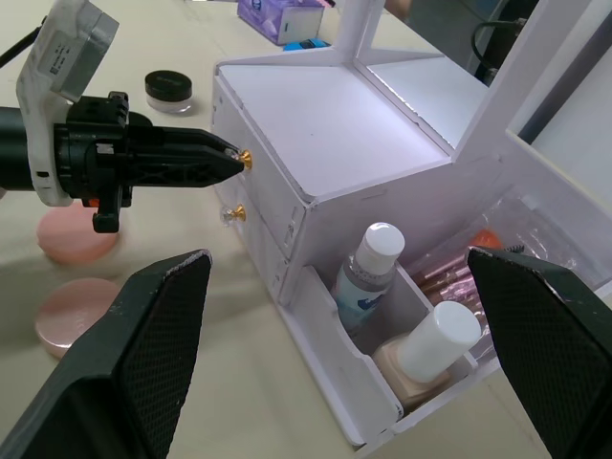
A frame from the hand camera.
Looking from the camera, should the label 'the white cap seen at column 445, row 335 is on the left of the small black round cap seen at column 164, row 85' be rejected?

Yes

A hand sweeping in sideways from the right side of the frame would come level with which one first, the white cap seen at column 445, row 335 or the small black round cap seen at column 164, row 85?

The white cap

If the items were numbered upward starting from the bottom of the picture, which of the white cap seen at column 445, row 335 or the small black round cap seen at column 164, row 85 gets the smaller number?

The white cap

